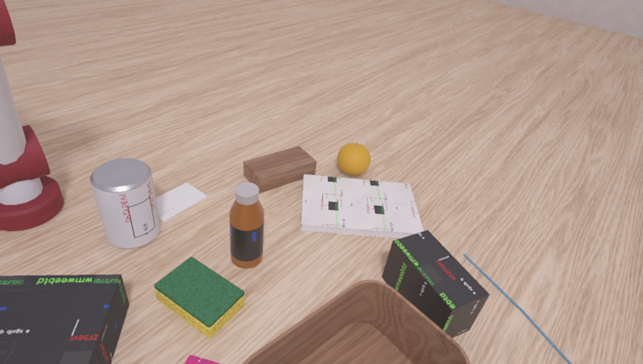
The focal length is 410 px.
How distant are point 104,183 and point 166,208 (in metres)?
0.143

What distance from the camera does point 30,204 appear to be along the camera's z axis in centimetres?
57.5

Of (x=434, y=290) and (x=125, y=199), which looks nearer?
(x=434, y=290)

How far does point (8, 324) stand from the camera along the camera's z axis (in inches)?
15.99

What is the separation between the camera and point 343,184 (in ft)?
2.404

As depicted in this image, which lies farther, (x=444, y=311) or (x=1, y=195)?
(x=1, y=195)

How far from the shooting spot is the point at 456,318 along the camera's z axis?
1.582 ft

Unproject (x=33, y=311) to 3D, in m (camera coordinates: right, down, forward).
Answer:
(-0.297, 0.133, 0.420)

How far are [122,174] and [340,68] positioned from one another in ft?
2.709

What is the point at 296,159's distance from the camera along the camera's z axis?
0.744 metres

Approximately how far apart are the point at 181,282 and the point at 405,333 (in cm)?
27.8

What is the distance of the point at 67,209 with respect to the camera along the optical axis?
0.624 meters

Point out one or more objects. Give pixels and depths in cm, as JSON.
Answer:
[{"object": "box", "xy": [434, 282], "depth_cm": 49.1}, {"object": "sponge", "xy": [200, 296], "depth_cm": 49.3}, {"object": "block", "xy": [279, 168], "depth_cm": 71.5}, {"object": "book", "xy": [359, 207], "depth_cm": 68.6}]

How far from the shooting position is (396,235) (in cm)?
65.4

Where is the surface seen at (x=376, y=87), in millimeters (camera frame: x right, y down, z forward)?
(153, -264, 1136)

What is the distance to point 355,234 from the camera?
0.651 meters

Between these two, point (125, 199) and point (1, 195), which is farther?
point (1, 195)

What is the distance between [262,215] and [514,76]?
1.146 meters
